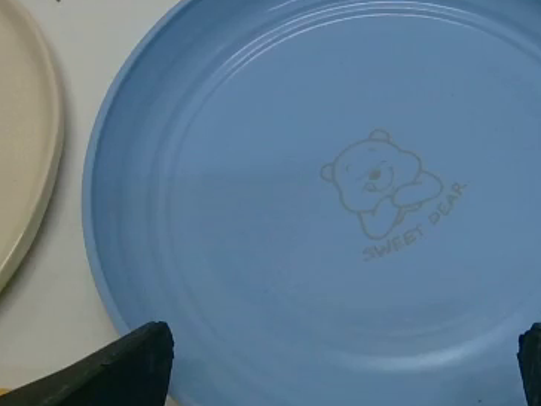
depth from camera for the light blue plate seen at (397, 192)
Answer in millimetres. That's 203 mm.
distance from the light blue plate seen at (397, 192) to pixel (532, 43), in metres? ~0.083 m
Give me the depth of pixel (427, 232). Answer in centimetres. Depth: 19.4 cm.
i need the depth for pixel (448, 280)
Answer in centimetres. Its depth is about 18.5 cm.
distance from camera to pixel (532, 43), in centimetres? The depth is 21.9 cm.
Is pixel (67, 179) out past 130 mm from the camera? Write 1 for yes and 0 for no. 1
